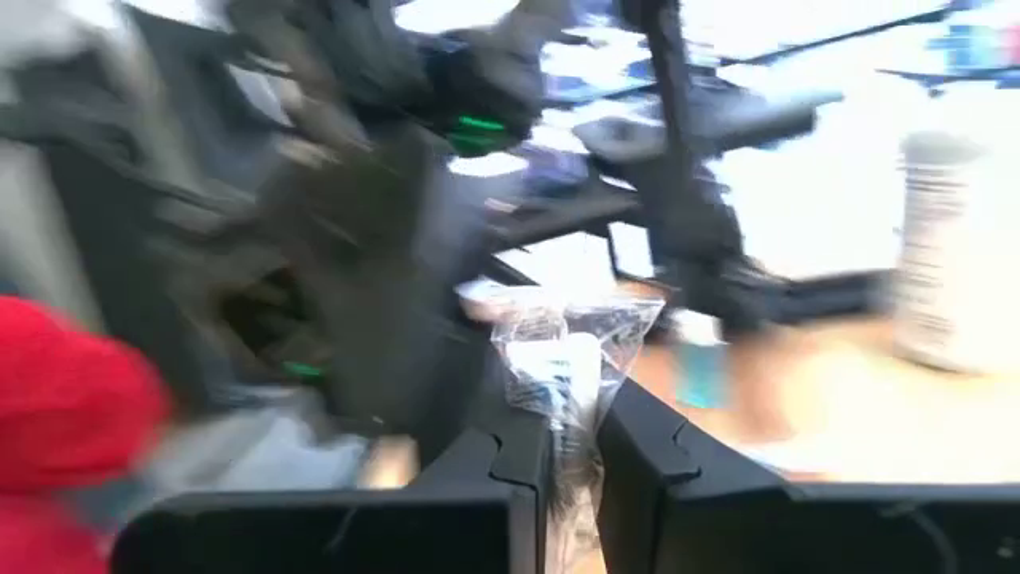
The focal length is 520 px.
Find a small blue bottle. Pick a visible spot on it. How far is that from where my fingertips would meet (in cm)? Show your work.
Where the fingertips would meet: at (570, 374), depth ~ 10.9 cm
Small blue bottle: at (698, 343), depth ~ 45.7 cm
Ahead = object depth - fingertip depth = 45.7 - 10.9 = 34.8 cm
Right of the fingertips ~ 14.8 cm
Down from the fingertips ~ 3.2 cm
Total distance = sqrt(ahead**2 + right**2 + down**2) = sqrt(34.8**2 + 14.8**2 + 3.2**2) = 38.0 cm
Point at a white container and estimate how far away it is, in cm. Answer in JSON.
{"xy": [958, 294], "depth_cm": 41.3}
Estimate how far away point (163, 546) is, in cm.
3.5
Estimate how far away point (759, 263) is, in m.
0.56
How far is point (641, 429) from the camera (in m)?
0.07
